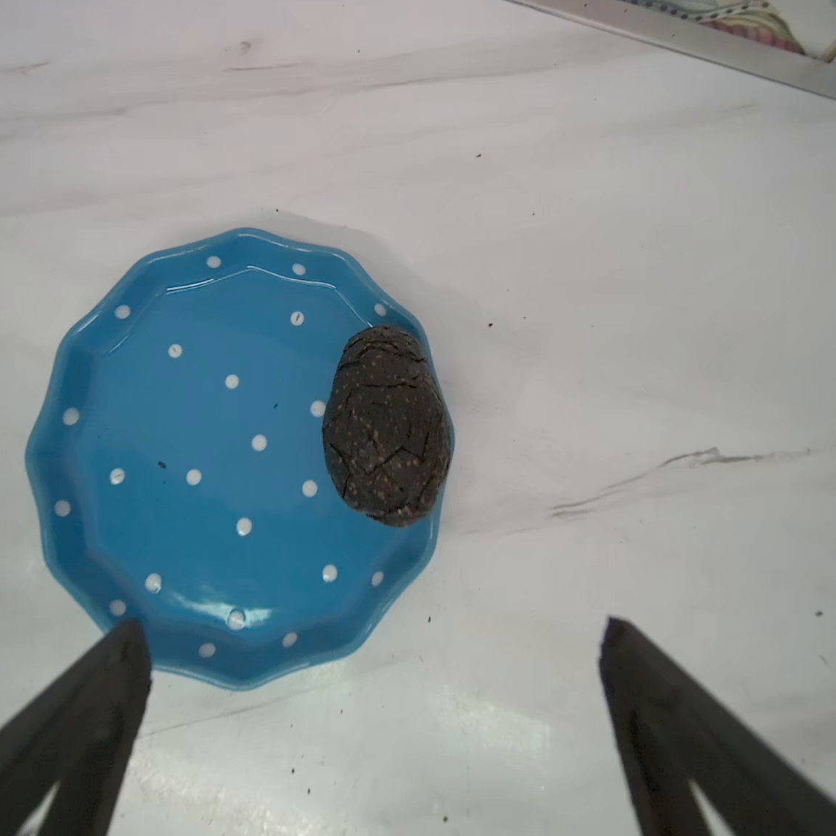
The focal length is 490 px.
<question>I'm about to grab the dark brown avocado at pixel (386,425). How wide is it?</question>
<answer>Around 5.3 centimetres</answer>
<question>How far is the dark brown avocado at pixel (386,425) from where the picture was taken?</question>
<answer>Around 18.8 centimetres</answer>
